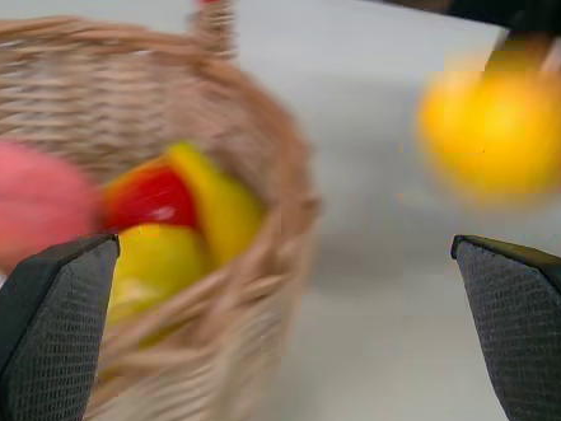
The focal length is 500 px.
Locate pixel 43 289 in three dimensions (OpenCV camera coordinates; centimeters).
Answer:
(-3.3, 1.1, 6.9)

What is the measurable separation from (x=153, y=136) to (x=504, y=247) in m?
0.197

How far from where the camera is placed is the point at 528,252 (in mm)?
87

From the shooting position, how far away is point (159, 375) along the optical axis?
11.0 cm

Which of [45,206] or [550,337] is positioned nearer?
[550,337]

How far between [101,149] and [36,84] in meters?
0.046

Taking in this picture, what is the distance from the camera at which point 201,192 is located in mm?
220

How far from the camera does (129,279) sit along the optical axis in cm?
19.1

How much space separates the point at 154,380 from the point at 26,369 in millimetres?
53

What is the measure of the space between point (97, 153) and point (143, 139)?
3.0cm

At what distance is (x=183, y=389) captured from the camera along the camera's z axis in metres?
0.119

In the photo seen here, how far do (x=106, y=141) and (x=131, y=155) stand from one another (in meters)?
0.015

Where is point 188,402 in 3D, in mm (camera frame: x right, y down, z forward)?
(-23, 48, 125)

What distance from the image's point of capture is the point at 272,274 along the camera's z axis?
13.3 cm

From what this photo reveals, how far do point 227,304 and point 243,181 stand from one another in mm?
113

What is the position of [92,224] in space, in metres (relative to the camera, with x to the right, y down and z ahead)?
(-0.085, 0.006, 0.222)

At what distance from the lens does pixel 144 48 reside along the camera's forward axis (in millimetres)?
231

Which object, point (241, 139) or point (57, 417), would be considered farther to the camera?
point (241, 139)

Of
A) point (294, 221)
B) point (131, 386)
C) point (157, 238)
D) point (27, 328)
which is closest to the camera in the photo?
point (27, 328)

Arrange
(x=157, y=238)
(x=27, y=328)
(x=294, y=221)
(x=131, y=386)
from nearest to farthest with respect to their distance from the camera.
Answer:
(x=27, y=328) → (x=131, y=386) → (x=294, y=221) → (x=157, y=238)

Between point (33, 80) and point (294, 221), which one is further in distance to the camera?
point (33, 80)

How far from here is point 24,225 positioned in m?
0.201

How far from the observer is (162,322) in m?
0.110
